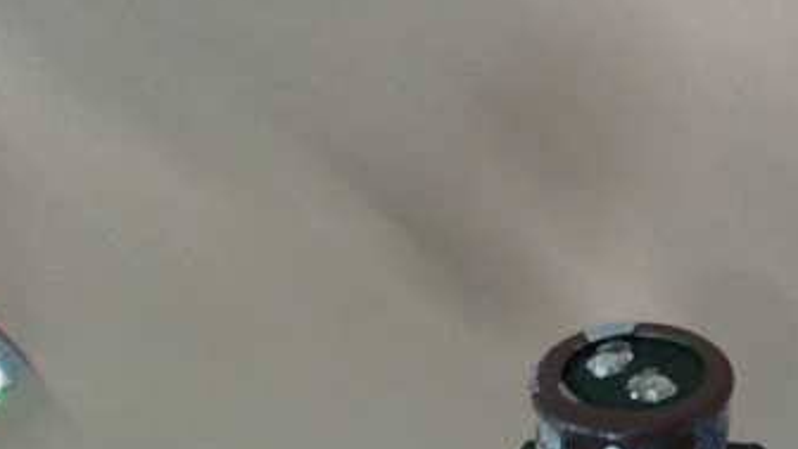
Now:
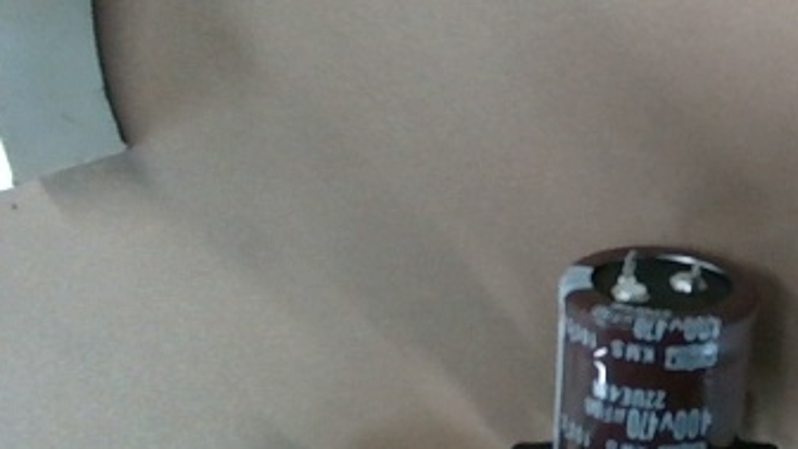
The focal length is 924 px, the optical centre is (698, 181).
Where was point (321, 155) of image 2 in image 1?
out of view
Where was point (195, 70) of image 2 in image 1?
out of view
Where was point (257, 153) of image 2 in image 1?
out of view
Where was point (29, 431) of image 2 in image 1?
out of view
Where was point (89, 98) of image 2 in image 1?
out of view
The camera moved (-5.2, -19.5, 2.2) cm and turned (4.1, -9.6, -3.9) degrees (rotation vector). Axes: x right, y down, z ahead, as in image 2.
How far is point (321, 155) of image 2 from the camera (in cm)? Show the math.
In image 1: out of view, so can't triangulate
Estimated depth ≈ 17.0 cm
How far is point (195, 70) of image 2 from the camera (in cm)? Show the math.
In image 1: out of view, so can't triangulate
Estimated depth ≈ 17.1 cm
